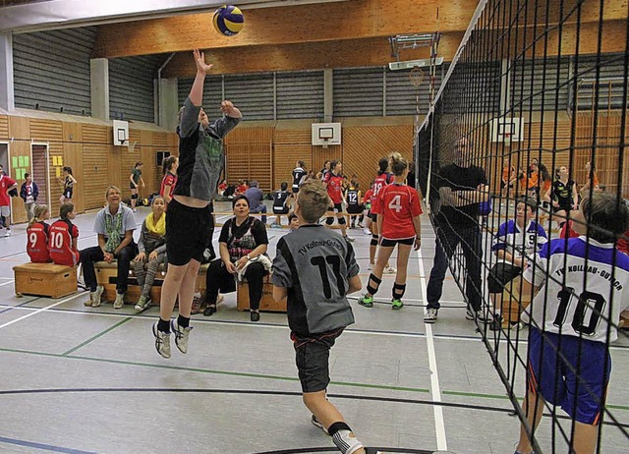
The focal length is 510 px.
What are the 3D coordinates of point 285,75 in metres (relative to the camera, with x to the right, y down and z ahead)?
(-1.19, -6.23, 21.11)

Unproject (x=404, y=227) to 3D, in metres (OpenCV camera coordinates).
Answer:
(0.92, 0.01, 5.24)

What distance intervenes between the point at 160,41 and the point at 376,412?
14497 mm

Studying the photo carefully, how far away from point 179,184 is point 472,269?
2.64 metres

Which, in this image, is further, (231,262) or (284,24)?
(284,24)

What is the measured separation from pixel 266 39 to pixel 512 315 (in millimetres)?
11540

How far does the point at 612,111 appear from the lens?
15227mm

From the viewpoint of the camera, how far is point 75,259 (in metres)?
6.16

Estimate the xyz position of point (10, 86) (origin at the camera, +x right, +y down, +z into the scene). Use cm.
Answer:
(-800, -368, 1352)

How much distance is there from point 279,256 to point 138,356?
2.16 metres

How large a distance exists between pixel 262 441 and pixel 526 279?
166cm

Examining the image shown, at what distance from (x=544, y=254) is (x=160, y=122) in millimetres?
21319

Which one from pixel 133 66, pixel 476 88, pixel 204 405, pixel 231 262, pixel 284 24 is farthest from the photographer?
pixel 133 66

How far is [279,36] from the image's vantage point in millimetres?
14281

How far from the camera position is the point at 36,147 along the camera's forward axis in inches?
561

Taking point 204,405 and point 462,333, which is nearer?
point 204,405

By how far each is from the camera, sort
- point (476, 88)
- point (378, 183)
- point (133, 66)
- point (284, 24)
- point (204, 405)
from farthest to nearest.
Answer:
point (133, 66) → point (284, 24) → point (378, 183) → point (476, 88) → point (204, 405)

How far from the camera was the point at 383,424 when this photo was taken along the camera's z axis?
10.1ft

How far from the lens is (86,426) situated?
3020 mm

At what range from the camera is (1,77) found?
530 inches

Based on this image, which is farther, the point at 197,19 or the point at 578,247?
the point at 197,19

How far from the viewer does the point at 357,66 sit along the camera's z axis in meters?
18.1

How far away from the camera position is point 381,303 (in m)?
5.87
